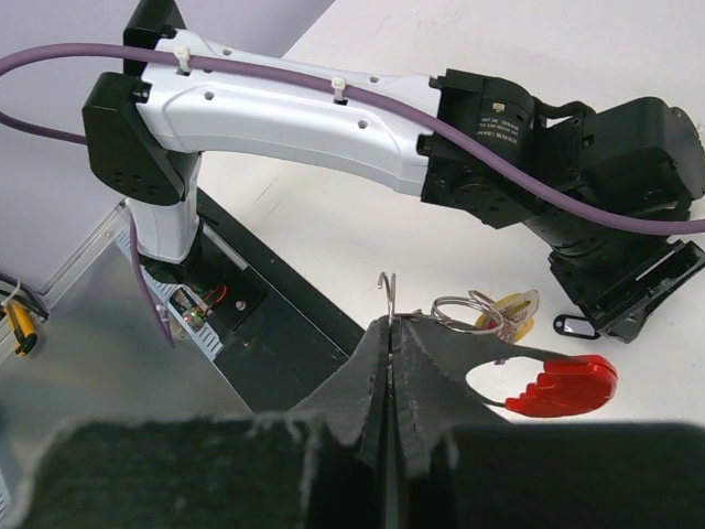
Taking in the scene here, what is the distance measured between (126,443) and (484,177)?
27.8 cm

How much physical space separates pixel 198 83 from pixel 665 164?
289mm

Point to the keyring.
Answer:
(560, 385)

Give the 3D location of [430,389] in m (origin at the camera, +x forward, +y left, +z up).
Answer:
(0.087, -0.014, -0.023)

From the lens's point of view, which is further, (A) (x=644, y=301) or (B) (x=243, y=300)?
(B) (x=243, y=300)

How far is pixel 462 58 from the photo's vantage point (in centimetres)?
70.3

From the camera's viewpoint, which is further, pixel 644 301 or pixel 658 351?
pixel 658 351

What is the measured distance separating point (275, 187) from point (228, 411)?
33.6cm

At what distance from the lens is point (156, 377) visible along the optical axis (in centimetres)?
68.8

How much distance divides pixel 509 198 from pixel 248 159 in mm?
597

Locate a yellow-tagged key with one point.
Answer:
(512, 310)

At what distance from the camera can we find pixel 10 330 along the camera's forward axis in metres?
0.873

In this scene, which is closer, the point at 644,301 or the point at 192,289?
the point at 644,301

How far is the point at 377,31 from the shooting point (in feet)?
2.667

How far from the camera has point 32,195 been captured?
2.623 feet

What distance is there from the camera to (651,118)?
10.07 inches

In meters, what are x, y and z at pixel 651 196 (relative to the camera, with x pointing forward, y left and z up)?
(0.278, -0.185, 0.042)

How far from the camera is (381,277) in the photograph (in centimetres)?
57.2

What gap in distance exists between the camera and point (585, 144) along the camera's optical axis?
285 mm
